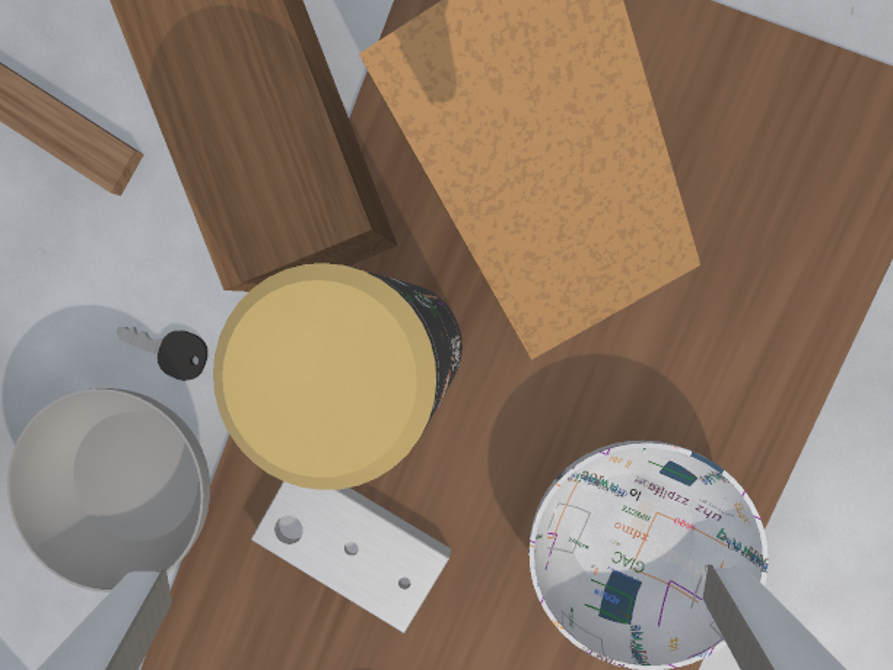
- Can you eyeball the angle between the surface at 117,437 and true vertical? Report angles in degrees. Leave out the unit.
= 90
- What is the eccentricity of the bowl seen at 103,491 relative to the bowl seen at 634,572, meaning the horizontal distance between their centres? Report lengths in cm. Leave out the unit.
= 21.5
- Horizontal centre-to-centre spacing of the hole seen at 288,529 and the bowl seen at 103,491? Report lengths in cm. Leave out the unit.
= 7.3
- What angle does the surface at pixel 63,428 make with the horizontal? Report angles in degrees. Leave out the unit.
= 55
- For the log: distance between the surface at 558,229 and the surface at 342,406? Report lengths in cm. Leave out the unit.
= 12.9
